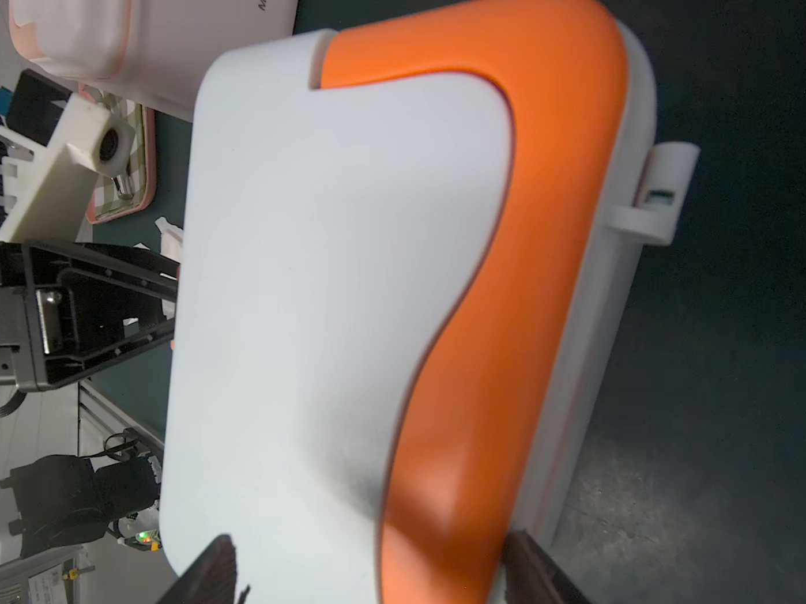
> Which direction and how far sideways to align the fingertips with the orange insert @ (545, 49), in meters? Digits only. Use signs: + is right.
+0.035
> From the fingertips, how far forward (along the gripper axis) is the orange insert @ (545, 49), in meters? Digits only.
0.028
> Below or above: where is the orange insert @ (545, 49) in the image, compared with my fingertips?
above
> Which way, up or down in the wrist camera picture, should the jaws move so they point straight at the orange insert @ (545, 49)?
up
